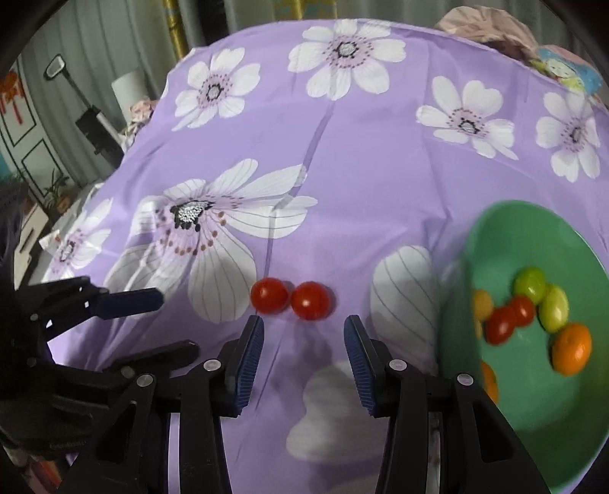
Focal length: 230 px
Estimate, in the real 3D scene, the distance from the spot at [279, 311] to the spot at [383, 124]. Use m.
Around 0.361 meters.
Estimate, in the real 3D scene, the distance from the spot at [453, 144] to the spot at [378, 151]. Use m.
Around 0.147 meters.
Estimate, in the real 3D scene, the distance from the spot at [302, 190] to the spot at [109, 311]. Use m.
Around 0.217 meters.
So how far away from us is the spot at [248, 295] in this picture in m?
It's about 0.187 meters away.
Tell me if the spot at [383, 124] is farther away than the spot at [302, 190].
Yes
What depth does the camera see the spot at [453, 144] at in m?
It's roughly 0.291 meters from the lens.
